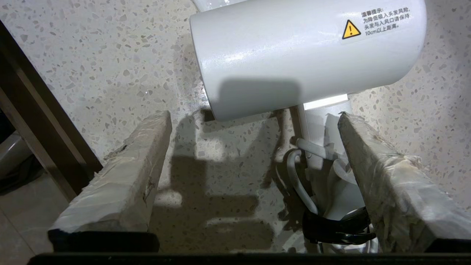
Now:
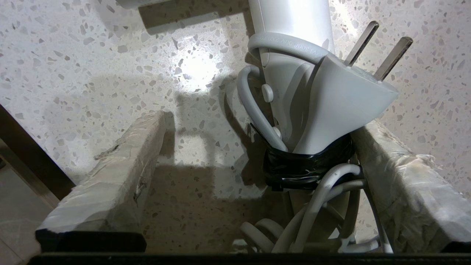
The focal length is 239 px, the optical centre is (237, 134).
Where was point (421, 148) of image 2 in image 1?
hidden
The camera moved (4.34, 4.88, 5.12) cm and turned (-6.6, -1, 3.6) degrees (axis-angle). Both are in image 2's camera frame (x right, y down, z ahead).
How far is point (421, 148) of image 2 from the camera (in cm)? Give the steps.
In image 1: hidden, so can't triangulate
Depth by eye ≈ 17.7 cm
